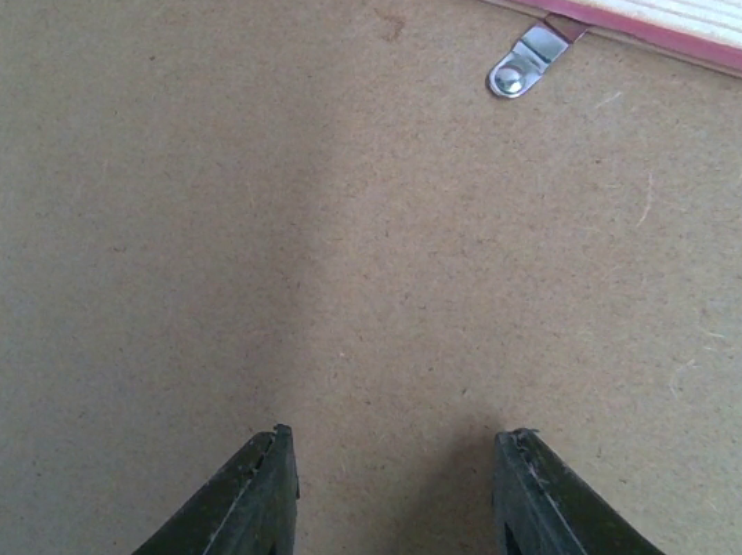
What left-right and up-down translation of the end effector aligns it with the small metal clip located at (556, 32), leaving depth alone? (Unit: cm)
Right: 3.0 cm and up: 6.1 cm
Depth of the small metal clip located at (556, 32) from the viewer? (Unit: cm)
11.1 cm
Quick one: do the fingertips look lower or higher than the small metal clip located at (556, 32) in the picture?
Lower
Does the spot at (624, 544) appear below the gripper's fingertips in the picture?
Yes
